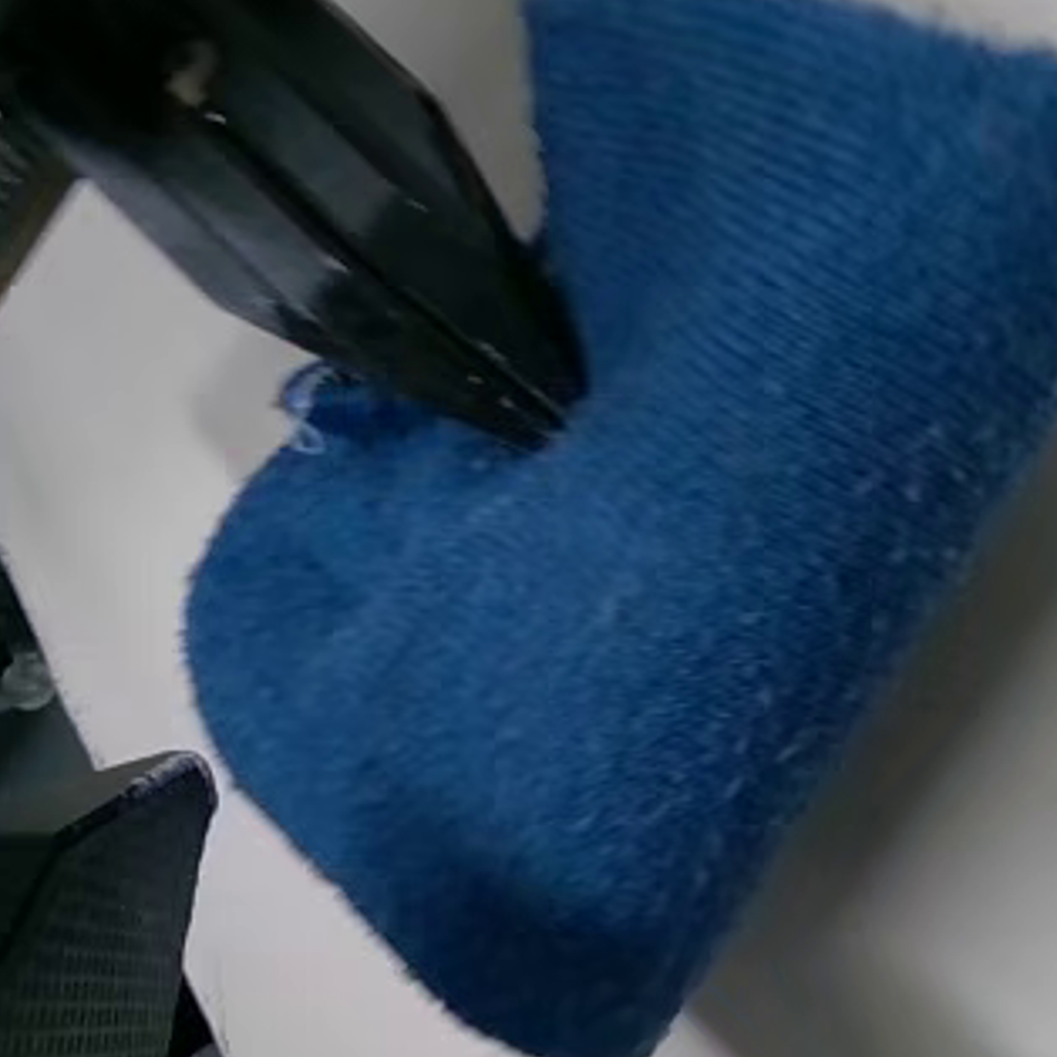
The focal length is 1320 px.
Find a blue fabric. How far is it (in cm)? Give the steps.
Pixel: (536, 695)
Endpoints: (375, 926), (902, 21)
Apparent span = sqrt((902 - 375)^2 + (926 - 21)^2) = 1047 px
True span ≈ 8.7 cm
Distance from the camera = focal length * true span / apparent span = 1320 * 8.7 / 1047 = 11.0 cm
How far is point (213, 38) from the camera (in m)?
0.131
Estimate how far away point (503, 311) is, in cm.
12.9
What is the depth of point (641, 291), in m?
0.124
